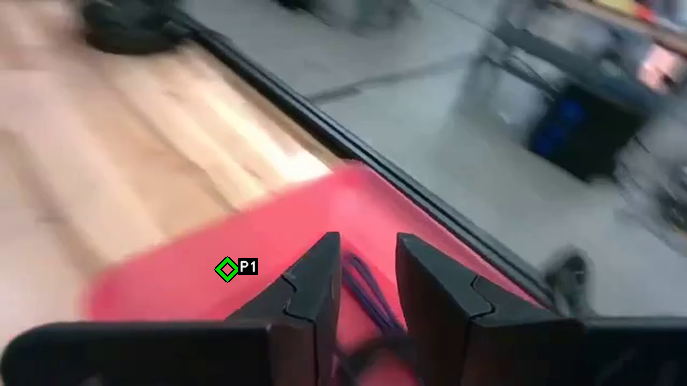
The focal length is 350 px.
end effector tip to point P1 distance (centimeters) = 14.4
